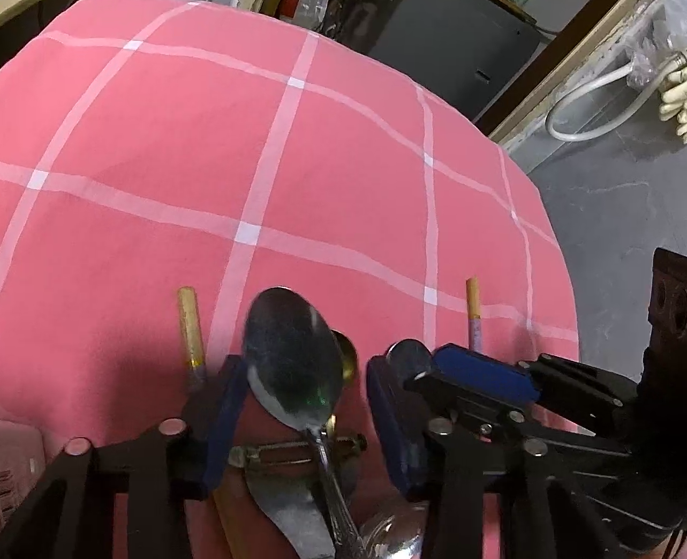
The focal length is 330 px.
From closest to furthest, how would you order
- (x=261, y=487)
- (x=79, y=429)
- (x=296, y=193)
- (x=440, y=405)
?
(x=79, y=429), (x=261, y=487), (x=440, y=405), (x=296, y=193)

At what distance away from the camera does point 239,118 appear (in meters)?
0.148

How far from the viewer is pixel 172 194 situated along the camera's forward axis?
12.5 cm

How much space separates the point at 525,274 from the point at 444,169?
0.345 ft

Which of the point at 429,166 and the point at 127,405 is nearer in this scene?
the point at 127,405

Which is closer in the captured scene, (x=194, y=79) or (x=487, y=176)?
(x=194, y=79)

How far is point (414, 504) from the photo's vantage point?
0.366 feet

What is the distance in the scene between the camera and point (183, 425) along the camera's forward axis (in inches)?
2.80

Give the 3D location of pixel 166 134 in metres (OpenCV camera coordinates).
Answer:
(-0.082, -0.070, 0.129)

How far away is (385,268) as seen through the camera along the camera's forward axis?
16.8 centimetres

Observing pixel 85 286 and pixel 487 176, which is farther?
pixel 487 176

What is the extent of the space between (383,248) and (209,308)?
9.3cm

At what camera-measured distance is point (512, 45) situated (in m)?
0.791

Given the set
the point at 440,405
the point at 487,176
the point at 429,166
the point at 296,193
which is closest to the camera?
the point at 440,405

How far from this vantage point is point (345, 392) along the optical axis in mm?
136

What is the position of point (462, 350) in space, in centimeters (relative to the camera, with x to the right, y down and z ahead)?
(6.0, 3.5, 15.6)

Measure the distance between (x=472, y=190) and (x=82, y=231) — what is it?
25.2 centimetres

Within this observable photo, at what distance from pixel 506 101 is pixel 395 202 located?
0.829 metres

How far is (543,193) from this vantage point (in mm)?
753

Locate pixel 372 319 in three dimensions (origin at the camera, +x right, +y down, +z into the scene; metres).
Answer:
(0.014, 0.019, 0.154)

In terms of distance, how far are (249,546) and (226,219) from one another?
137 mm

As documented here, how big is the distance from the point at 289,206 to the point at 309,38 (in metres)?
0.169

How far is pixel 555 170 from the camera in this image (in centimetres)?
71.6
